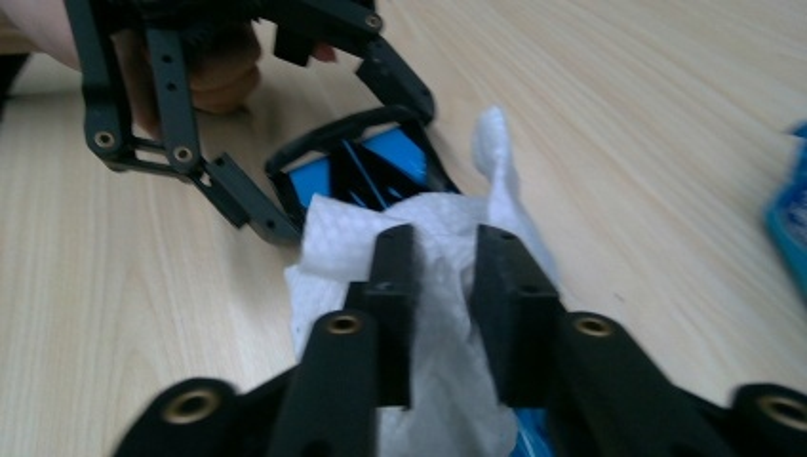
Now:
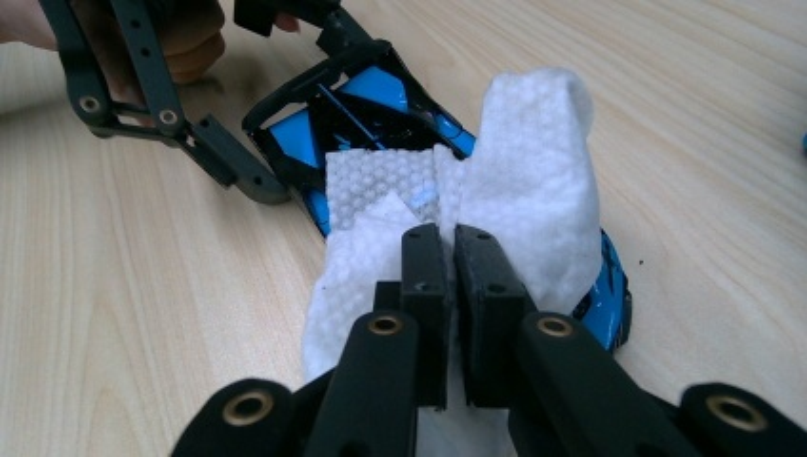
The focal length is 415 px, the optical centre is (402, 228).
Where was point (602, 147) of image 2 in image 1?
[598, 194]
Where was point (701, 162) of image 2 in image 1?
[679, 219]
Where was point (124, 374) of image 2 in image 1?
[154, 342]
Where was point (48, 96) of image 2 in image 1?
hidden
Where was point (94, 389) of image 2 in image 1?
[125, 352]
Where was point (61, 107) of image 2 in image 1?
hidden
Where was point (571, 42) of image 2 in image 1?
[581, 96]
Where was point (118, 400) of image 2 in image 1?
[148, 365]
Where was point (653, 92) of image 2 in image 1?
[647, 152]
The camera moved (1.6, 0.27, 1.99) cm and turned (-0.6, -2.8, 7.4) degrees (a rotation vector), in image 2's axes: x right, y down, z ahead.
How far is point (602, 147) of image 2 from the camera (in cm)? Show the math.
In image 1: (598, 194)
Lens distortion: small
Without the rotation = (598, 194) rotated by (0.6, 2.8, -7.4) degrees = (617, 162)
Disparity in x = 617 − 602 = 15 px
Pixels from centre = 617 − 402 = 215 px
Depth = (focal length × move right − pixels from centre × move ahead) ÷ disparity = (415 × 1.6 − 215 × 1.99) ÷ 15 = (664 − 427.85) ÷ 15 = 236.15 ÷ 15 = 15.7 cm
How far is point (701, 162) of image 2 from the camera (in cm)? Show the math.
In image 1: (679, 219)
Lens distortion: small
Without the rotation = (679, 219) rotated by (0.6, 2.8, -7.4) degrees = (706, 176)
Disparity in y = 176 − 162 = 14 px
Pixels from centre = 176 − 228 = -52 px
Depth = (focal length × move down − pixels from centre × move ahead) ÷ disparity = (415 × 0.27 − (-52) × 1.99) ÷ 14 = (112.05 − (-103.48)) ÷ 14 = 215.53 ÷ 14 = 15.4 cm
